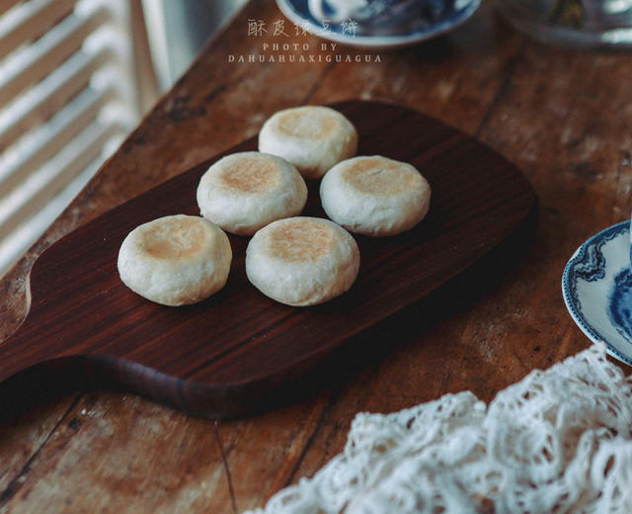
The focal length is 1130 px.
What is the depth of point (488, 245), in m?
0.600
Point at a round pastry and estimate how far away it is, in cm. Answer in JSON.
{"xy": [375, 196], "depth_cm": 59.7}
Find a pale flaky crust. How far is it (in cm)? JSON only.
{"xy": [175, 260], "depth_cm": 55.7}
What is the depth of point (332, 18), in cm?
77.1
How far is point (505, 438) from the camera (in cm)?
49.3
